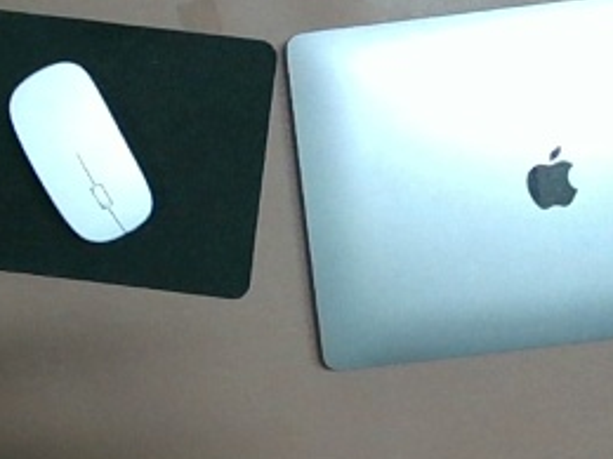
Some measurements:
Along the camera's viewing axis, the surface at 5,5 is 56 cm out.
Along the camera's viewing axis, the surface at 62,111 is 55 cm out.
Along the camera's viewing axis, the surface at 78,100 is 55 cm out.
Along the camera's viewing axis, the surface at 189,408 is 58 cm out.
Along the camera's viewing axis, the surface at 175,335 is 58 cm out.
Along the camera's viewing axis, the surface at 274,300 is 58 cm out.
